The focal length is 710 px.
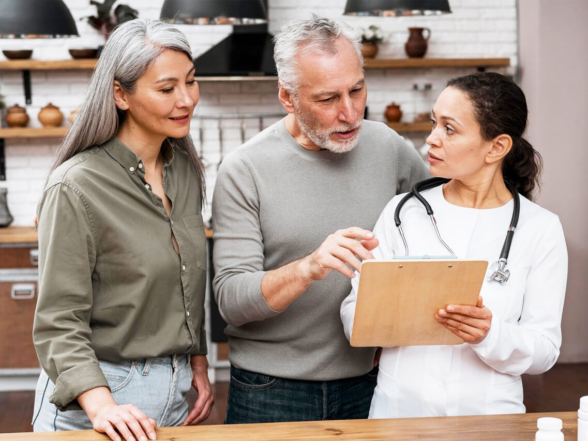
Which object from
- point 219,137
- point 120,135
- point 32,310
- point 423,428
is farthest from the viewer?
point 219,137

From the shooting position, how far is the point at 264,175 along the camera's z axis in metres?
1.90

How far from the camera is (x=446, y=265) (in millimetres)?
1368

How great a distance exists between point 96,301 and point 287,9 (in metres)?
4.25

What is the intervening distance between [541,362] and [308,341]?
0.59 meters

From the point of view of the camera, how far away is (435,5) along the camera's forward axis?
3.39m

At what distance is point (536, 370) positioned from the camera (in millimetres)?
1634

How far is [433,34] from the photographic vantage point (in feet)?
18.2

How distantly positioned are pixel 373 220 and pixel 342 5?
3839 mm

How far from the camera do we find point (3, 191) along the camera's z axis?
17.0ft

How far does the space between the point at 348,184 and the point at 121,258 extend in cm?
65

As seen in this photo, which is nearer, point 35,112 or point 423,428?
point 423,428

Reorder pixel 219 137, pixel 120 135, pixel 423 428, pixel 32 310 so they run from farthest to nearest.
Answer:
1. pixel 219 137
2. pixel 32 310
3. pixel 120 135
4. pixel 423 428

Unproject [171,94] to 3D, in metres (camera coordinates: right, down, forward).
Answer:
(-0.29, -0.30, 1.68)

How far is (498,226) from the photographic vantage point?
1.74 meters

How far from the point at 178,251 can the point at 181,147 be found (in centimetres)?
34

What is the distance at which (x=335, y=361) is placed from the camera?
1.90 metres

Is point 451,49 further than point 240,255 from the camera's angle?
Yes

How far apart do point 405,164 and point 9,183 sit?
411 centimetres

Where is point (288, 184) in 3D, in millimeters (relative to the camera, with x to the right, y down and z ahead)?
(-15, -95, 1898)

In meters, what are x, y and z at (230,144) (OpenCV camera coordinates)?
(-0.49, -0.59, 5.50)

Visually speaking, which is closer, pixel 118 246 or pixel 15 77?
pixel 118 246

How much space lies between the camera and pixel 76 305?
155 centimetres
